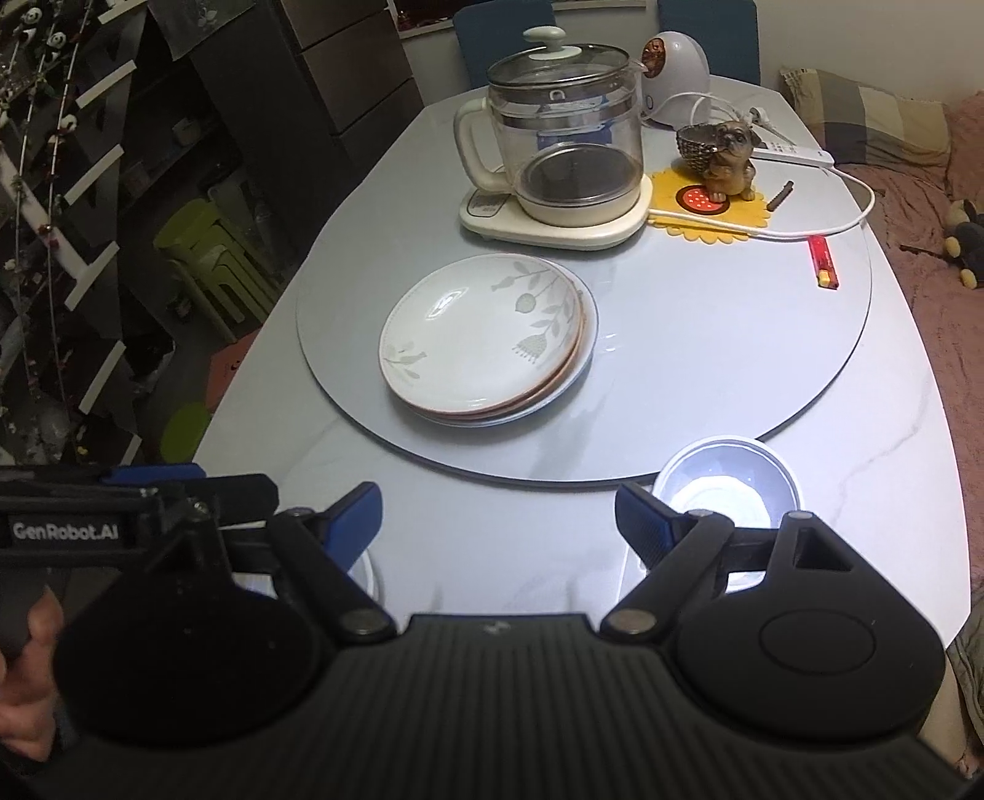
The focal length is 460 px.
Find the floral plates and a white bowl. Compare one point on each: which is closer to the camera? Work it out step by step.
Floral plates: pixel (486, 345), depth ≈ 42.3 cm
White bowl: pixel (726, 487), depth ≈ 33.4 cm
Compare the depths: 33.4 < 42.3
Closer: white bowl
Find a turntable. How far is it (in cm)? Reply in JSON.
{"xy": [708, 382], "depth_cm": 37.4}
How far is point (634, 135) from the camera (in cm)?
41.1
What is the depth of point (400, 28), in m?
1.445
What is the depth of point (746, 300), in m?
0.414
